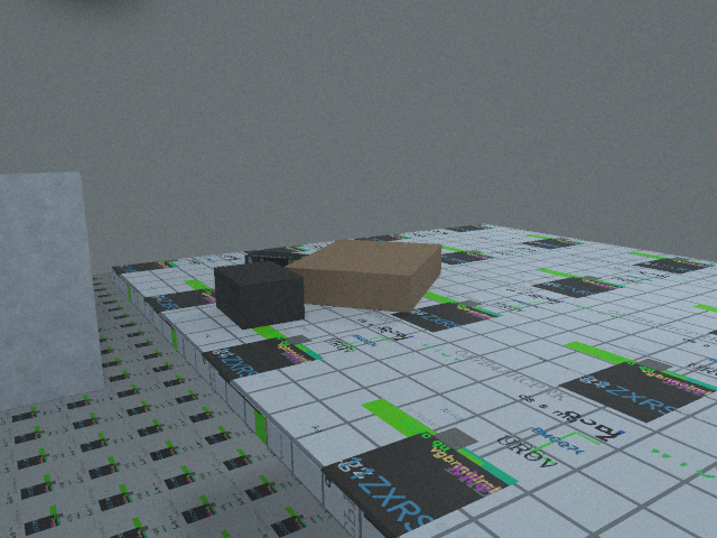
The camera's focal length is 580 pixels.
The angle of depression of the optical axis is 13 deg.
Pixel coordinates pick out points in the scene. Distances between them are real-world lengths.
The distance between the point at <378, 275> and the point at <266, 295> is 14.6 cm.
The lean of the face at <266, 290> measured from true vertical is 0 deg.
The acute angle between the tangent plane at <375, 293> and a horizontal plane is 90 deg.
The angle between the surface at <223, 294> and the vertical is 0 deg.
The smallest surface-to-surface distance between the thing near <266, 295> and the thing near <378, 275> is 0.8 cm.
